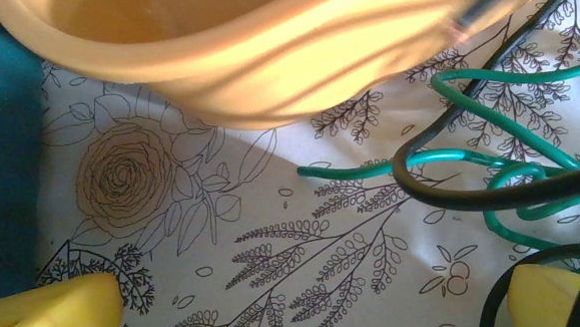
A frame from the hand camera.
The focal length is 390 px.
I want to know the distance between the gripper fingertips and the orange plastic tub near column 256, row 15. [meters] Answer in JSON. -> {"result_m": 0.064}
